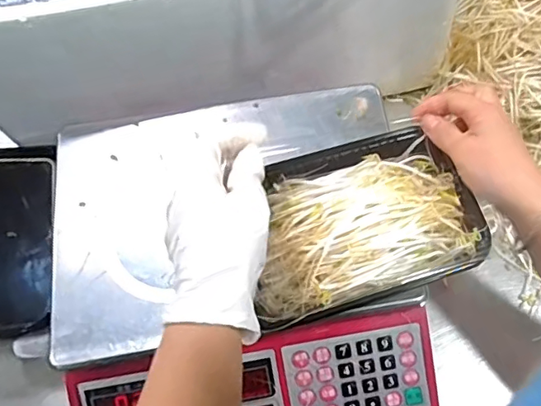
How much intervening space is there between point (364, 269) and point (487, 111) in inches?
5.65

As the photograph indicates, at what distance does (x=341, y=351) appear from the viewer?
0.425 m

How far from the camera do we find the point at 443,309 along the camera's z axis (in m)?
0.497

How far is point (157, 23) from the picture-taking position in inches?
18.75

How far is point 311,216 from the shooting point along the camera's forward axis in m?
0.363

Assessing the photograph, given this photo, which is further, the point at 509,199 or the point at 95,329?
the point at 95,329

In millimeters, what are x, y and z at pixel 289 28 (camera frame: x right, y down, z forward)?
(22, -162, 497)

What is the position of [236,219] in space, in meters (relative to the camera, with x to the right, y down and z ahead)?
(-0.018, 0.010, 0.323)

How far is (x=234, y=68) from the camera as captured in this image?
20.69 inches

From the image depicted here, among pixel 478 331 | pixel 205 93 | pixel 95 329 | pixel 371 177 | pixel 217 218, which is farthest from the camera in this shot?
pixel 205 93

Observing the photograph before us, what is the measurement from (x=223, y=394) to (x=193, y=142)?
0.821ft

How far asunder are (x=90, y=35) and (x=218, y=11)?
0.106 meters

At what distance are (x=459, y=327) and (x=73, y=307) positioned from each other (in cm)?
34.8

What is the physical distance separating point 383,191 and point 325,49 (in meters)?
0.223

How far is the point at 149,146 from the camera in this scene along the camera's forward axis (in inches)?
19.48

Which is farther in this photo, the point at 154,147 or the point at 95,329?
the point at 154,147

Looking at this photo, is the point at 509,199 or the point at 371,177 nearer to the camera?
the point at 509,199

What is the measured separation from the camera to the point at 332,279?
0.348m

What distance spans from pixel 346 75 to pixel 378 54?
0.132 ft

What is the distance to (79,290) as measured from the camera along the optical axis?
447 mm

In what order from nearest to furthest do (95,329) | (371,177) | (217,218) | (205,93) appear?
(217,218)
(371,177)
(95,329)
(205,93)

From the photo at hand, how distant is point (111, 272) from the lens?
45.2 centimetres

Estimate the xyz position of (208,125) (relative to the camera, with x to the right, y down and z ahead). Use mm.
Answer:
(-52, -70, 494)
